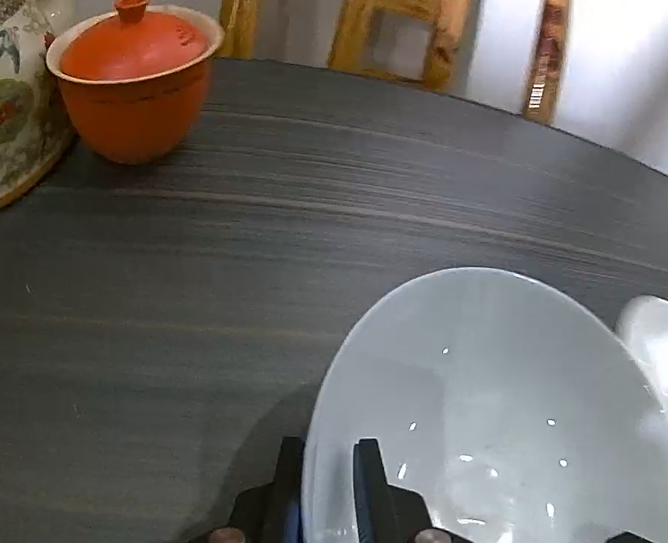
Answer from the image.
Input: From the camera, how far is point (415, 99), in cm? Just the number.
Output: 33.7
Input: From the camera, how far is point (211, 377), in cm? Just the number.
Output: 17.6
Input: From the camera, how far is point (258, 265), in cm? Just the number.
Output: 21.3
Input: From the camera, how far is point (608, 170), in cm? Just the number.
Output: 36.7
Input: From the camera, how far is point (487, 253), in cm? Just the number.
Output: 25.5
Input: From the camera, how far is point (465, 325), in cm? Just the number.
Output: 15.9
